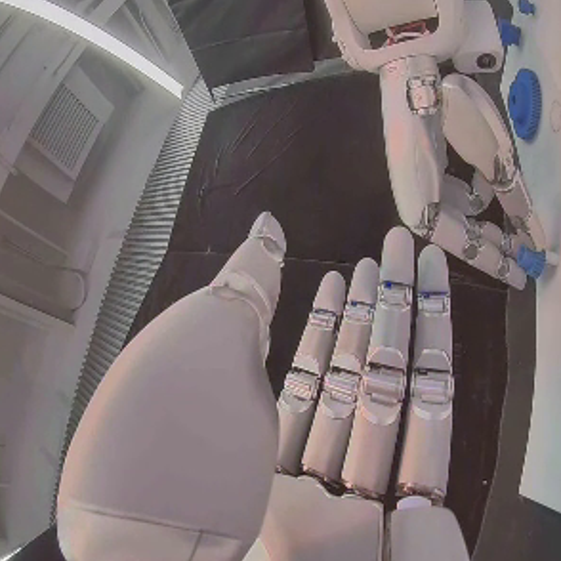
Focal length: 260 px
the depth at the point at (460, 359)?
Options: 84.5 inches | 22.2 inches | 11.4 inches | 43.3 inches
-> 22.2 inches
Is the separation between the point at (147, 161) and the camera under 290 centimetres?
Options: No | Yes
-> Yes
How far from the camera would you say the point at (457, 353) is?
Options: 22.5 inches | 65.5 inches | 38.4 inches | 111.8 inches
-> 22.5 inches
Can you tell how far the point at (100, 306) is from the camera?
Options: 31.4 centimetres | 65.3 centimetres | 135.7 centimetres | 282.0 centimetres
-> 135.7 centimetres
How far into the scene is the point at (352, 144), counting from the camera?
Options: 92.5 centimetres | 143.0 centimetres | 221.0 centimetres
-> 92.5 centimetres
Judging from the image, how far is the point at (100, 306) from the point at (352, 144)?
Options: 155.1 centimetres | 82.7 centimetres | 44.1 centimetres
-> 155.1 centimetres
